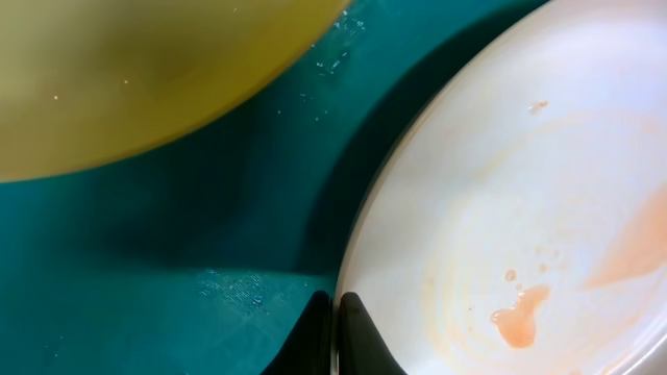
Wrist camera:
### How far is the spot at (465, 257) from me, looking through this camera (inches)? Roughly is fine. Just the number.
4

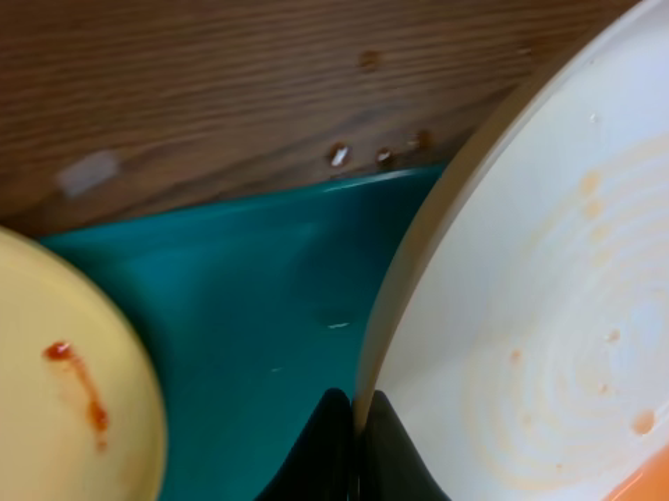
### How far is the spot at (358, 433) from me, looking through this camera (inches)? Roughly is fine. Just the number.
3

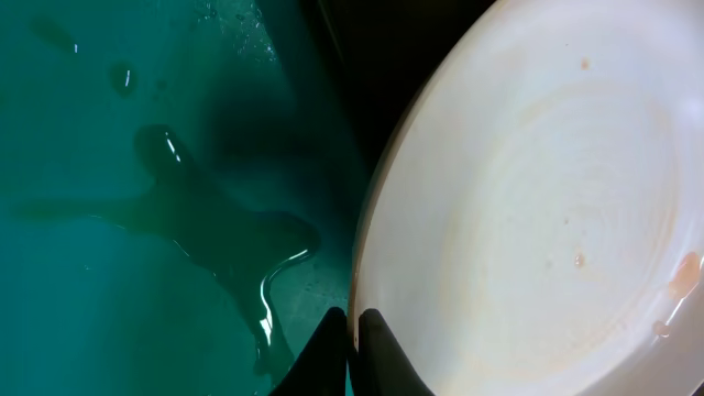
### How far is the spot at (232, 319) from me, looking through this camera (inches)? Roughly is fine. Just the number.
6

